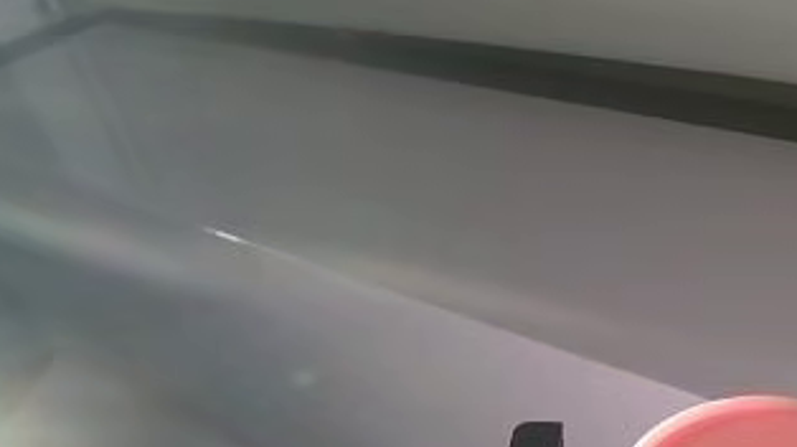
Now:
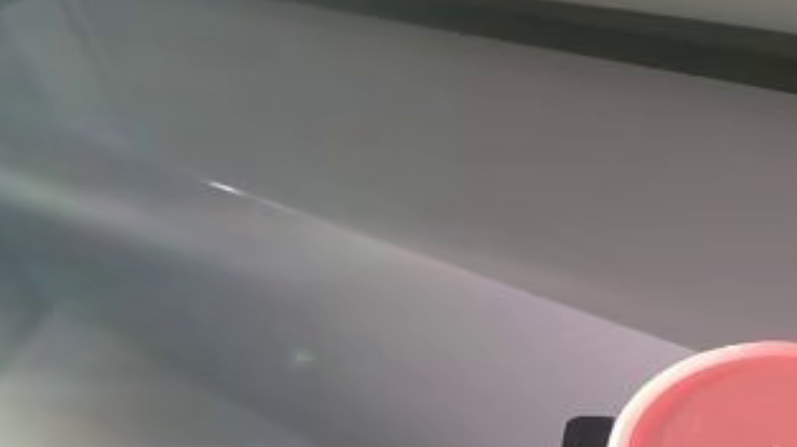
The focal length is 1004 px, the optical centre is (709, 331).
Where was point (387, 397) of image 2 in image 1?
[389, 440]
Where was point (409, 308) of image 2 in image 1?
[412, 353]
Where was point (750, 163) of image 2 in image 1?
[744, 208]
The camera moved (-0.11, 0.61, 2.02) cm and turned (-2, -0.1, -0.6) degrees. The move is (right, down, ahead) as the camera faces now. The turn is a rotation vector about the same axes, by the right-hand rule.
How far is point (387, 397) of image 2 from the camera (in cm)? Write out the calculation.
Match in image 1: (389, 440)
Lens distortion: small
With the camera's turn undone = (389, 440) rotated by (2, 0.1, 0.6) degrees = (391, 401)
Shift in x = 391 - 387 = 4 px, too small to triangulate
Estimated depth ≈ 119.9 cm
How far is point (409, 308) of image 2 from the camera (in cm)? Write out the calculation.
Match in image 1: (412, 353)
Lens distortion: small
With the camera's turn undone = (412, 353) rotated by (2, 0.1, 0.6) degrees = (414, 315)
Shift in y = 315 - 308 = 7 px, too small to triangulate
Estimated depth ≈ 100.5 cm
